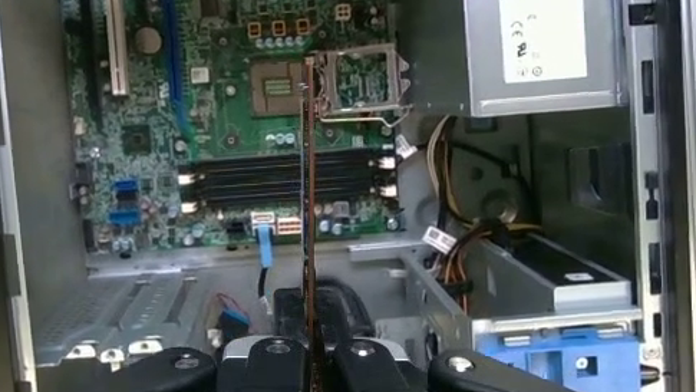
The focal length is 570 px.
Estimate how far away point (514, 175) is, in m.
0.442
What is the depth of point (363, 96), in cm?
43.0
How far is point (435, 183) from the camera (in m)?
0.439
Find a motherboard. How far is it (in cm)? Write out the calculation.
Location: (188, 36)
Edges: (70, 96), (389, 76)
Span in the image = √((389 − 70)² + (96 − 76)²) = 320 px
Physical span ≈ 24.3 cm
Distance from the camera = focal length × physical span ÷ span in the image = 570 × 24.3 ÷ 320 = 43.3 cm
